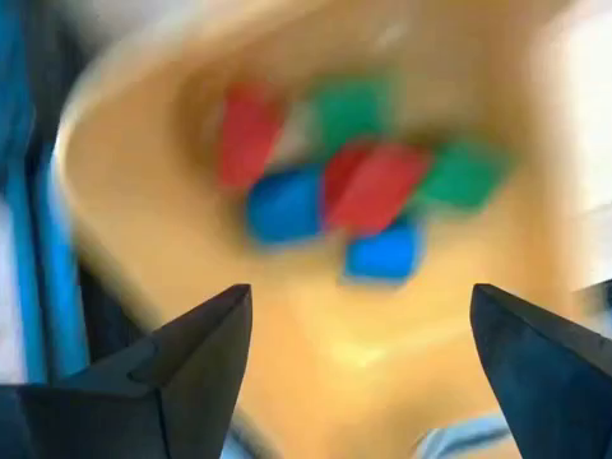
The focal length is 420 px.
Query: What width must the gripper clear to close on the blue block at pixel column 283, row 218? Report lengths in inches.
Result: The width across the blue block at pixel column 283, row 218 works out to 1.3 inches.
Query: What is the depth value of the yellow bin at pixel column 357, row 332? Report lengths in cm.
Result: The yellow bin at pixel column 357, row 332 lies at roughly 24.5 centimetres from the camera.
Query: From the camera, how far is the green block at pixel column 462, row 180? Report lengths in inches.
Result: The camera is separated from the green block at pixel column 462, row 180 by 6.8 inches.
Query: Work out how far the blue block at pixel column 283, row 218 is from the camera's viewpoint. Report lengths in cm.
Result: The distance from the camera to the blue block at pixel column 283, row 218 is 18.6 centimetres.
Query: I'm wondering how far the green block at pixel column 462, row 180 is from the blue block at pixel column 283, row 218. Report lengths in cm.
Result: distance from the blue block at pixel column 283, row 218 to the green block at pixel column 462, row 180 is roughly 7.9 centimetres
